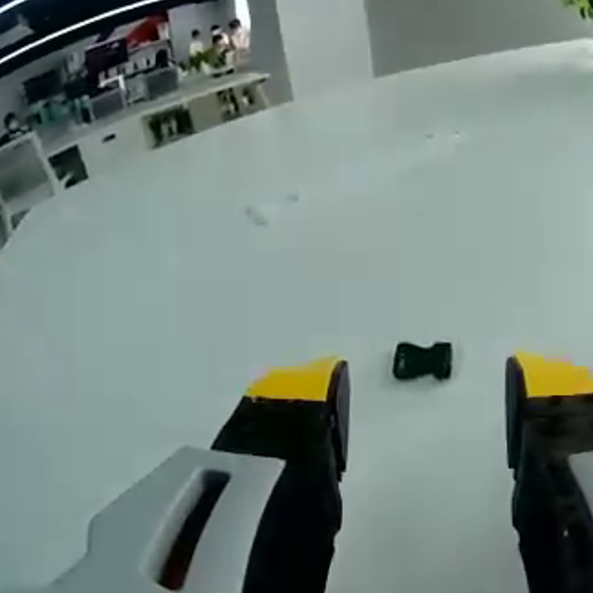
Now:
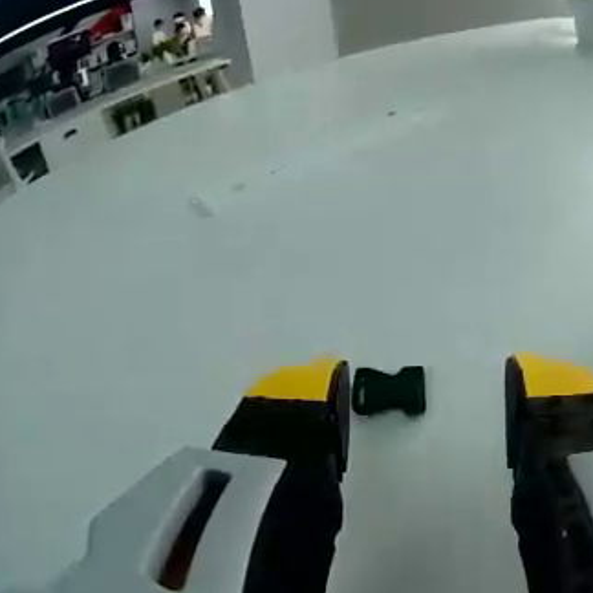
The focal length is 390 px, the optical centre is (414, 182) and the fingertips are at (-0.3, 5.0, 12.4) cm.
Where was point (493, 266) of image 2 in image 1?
[513, 271]
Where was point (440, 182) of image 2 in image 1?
[470, 197]
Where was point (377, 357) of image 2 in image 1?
[412, 337]
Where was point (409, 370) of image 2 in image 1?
[439, 345]
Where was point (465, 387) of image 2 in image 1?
[474, 383]
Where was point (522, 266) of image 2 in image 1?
[538, 273]
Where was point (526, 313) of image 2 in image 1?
[543, 320]
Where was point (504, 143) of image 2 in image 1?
[529, 164]
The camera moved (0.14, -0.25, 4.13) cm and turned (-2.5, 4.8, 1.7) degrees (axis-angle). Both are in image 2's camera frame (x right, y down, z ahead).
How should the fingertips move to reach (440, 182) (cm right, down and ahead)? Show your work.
Same point in image 1: (470, 197)
Lens distortion: small
With the camera's turn undone = (470, 197) rotated by (2.5, -4.8, -1.7) degrees = (437, 179)
Parallax in x = 437 - 440 = -3 px, too small to triangulate
Depth ≈ 29.8 cm
Right of the camera = (x - centre x) * depth / focal length = (440 - 414) * 29.8 / 390 = 2.0 cm
Down from the camera = (y - centre y) * depth / focal length = (182 - 182) * 29.8 / 390 = 0.0 cm
From the fingertips = (right, down, depth) - fingertips = (2.0, 0.0, 29.8) - (-0.3, 5.0, 12.4) = (2.3, -5.0, 17.4) cm
Is that point where the fingertips would close? no
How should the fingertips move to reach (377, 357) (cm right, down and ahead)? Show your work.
Same point in image 1: (412, 337)
Lens distortion: too large to triangulate
Depth ≈ 15.9 cm
Right of the camera ≈ -1.6 cm
Down from the camera ≈ 7.7 cm
From the fingertips = (right, down, depth) - fingertips = (-1.6, 7.7, 15.9) - (-0.3, 5.0, 12.4) = (-1.3, 2.7, 3.5) cm
Is that point where the fingertips would close? no
